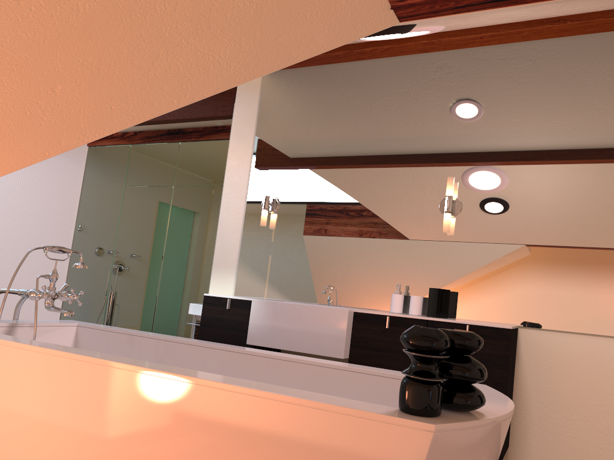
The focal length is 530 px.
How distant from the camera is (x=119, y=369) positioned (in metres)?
1.58

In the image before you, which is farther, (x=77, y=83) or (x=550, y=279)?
(x=550, y=279)

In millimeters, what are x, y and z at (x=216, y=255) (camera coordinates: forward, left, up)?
(3876, 663, -31)

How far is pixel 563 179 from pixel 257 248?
1.96 m

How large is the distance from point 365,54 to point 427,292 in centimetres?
142

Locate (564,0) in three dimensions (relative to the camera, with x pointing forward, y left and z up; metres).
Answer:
(1.40, -0.68, 0.66)

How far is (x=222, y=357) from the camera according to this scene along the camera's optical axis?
225 cm

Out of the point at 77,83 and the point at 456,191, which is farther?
the point at 456,191

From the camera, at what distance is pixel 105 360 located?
160cm

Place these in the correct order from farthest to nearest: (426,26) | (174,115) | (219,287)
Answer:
1. (174,115)
2. (219,287)
3. (426,26)

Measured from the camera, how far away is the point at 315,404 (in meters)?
1.30

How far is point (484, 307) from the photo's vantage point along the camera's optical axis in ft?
9.85

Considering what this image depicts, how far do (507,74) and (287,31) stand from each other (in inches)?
96.2

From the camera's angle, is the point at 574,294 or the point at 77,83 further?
the point at 574,294

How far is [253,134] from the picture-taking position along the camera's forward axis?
390cm

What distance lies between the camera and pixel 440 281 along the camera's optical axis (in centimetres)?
313

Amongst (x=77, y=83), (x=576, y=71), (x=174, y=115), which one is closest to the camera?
(x=77, y=83)

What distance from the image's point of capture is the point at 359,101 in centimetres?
356

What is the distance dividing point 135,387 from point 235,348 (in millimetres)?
722

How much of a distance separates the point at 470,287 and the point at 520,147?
0.85 m

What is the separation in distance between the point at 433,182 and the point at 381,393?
1.68 m

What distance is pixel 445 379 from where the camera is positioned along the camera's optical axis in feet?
4.09

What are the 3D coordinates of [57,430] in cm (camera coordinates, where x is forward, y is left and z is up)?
(167, 78, -56)
